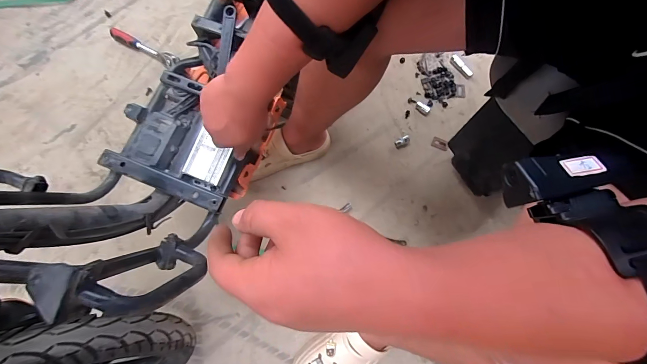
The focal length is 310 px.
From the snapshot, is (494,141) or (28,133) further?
(28,133)

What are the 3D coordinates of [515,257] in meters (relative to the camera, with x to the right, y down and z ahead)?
(0.100, 0.039, 0.159)

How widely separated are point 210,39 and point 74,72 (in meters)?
0.584

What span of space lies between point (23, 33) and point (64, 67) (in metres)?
0.192

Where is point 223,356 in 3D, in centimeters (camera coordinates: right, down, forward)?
(-21.9, 38.1, 66.9)

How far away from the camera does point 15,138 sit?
2.733 feet

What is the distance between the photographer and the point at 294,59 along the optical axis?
1.062 feet

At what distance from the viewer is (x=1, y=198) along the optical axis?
389mm

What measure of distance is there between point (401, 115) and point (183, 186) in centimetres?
59.7

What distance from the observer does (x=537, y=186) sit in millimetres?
189

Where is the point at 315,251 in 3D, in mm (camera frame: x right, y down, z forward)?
(-4, 38, 166)

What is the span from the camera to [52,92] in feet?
2.860

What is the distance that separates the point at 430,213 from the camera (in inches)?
29.96

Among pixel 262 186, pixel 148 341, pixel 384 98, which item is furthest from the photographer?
pixel 384 98

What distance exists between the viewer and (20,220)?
31.0 centimetres

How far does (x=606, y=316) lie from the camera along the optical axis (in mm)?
147

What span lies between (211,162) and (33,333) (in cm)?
30.7

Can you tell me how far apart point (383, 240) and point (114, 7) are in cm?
119.8

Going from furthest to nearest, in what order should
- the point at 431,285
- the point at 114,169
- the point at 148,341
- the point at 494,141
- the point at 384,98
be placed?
1. the point at 384,98
2. the point at 494,141
3. the point at 114,169
4. the point at 148,341
5. the point at 431,285

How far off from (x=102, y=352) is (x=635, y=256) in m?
0.539

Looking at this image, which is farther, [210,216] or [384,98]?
[384,98]

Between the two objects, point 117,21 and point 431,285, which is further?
point 117,21

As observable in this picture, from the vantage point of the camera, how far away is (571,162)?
0.196 meters
